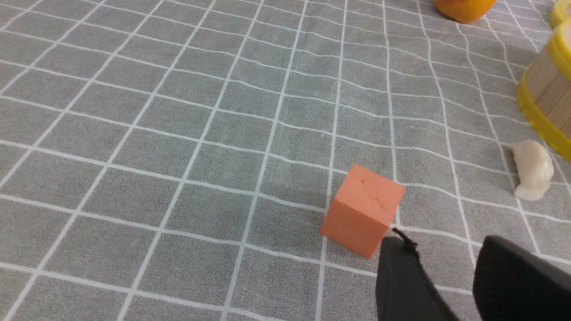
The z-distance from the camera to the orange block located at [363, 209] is 22.6 centimeters.
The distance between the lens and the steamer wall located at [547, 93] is 36.9 centimeters.
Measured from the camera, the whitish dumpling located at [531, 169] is 31.0 centimeters away.
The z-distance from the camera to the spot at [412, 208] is 28.2 centimeters.
